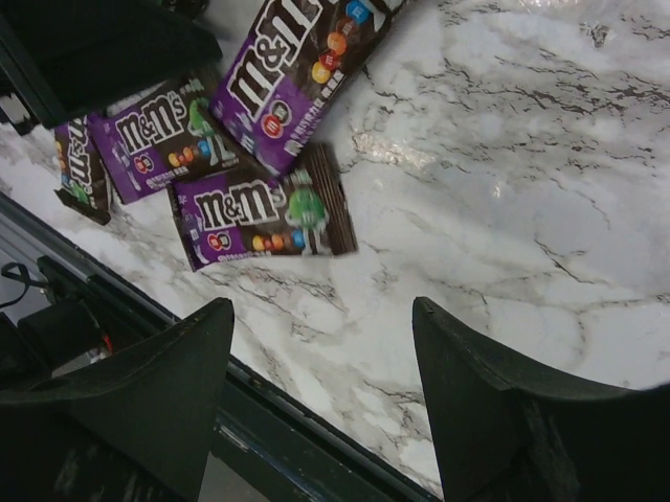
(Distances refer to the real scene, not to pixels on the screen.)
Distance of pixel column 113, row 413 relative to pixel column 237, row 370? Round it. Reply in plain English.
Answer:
Straight-line distance, pixel column 237, row 370 to pixel column 113, row 413: 0.30 m.
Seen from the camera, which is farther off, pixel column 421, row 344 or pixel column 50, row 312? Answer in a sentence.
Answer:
From the camera's viewpoint, the farther of pixel column 421, row 344 and pixel column 50, row 312 is pixel column 50, row 312.
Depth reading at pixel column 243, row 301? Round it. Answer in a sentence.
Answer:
The distance between the camera and pixel column 243, row 301 comes out to 0.31 m.
